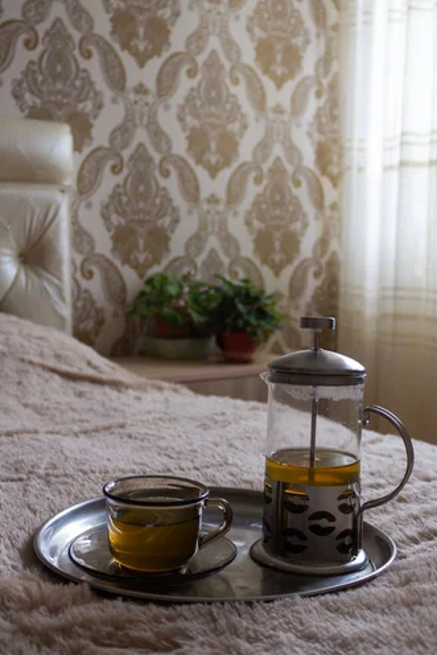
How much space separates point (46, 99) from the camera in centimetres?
269

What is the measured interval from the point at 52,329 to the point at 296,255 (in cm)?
136

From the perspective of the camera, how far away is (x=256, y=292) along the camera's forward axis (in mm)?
2802

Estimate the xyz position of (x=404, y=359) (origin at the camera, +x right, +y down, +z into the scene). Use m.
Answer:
(0.71, 0.12, 2.94)

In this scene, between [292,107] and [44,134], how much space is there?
1.20 meters

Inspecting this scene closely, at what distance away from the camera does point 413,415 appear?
9.52ft

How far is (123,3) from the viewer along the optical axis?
2.82m

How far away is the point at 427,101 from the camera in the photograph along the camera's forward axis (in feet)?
9.25

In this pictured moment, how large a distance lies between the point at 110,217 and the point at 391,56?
49.9 inches

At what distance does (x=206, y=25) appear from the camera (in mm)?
3009

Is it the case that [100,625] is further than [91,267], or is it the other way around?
[91,267]

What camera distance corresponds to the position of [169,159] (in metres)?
2.98

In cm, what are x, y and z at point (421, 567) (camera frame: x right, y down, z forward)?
(20, 24, 78)

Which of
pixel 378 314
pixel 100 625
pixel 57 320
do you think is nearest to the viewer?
pixel 100 625

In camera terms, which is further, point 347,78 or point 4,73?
point 347,78

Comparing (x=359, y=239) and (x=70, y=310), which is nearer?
(x=70, y=310)

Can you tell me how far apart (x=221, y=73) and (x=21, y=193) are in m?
1.05

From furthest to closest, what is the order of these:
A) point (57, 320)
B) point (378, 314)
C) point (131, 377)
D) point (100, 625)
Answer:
point (378, 314)
point (57, 320)
point (131, 377)
point (100, 625)

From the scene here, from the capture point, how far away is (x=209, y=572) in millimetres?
743

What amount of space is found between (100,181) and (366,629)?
2.39m

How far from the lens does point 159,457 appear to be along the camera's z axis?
4.15 feet

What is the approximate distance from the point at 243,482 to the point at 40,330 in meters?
1.19

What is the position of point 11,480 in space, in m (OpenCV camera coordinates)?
(-0.30, 0.22, 1.11)
